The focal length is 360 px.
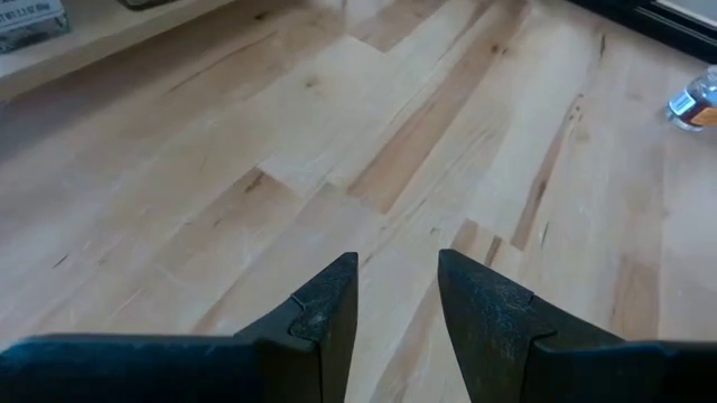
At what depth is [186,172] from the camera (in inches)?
8.64

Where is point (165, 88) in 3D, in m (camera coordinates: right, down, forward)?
(-0.139, -0.082, 0.256)

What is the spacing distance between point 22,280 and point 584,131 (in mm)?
408

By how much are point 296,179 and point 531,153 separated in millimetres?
192

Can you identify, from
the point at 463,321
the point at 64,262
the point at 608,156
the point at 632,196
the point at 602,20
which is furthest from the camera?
the point at 602,20

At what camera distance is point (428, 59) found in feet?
1.131

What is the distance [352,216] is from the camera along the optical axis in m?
0.225

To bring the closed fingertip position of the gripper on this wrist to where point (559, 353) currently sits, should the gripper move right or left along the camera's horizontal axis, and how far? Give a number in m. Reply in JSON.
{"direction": "right", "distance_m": 0.018}

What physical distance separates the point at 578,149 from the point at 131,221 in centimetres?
33.7

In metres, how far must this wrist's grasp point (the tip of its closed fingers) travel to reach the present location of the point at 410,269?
0.105

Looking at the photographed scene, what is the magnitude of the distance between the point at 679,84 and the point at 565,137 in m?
0.234

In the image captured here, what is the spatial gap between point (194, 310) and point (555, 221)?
237 millimetres

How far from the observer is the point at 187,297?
17.8 centimetres

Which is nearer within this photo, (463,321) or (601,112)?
(463,321)

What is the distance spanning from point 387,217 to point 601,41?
414 millimetres

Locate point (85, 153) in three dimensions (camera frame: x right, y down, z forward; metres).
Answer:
(-0.163, -0.030, 0.213)

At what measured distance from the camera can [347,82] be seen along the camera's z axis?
0.300 meters

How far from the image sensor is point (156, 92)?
25.2 centimetres

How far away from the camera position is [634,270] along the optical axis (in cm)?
24.5

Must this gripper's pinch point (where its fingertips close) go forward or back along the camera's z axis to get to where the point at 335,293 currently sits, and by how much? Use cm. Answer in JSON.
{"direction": "back", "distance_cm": 3.4}

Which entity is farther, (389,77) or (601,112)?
(601,112)

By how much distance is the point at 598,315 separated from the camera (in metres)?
0.219

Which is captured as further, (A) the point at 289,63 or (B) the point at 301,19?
(B) the point at 301,19

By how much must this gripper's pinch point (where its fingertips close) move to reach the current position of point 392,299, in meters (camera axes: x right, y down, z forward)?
(0.007, 0.033, 0.089)

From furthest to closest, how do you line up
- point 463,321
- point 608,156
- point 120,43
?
point 608,156, point 120,43, point 463,321

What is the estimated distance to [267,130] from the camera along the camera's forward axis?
252mm

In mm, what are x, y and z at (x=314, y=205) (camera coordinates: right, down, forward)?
(-29, 1, 224)
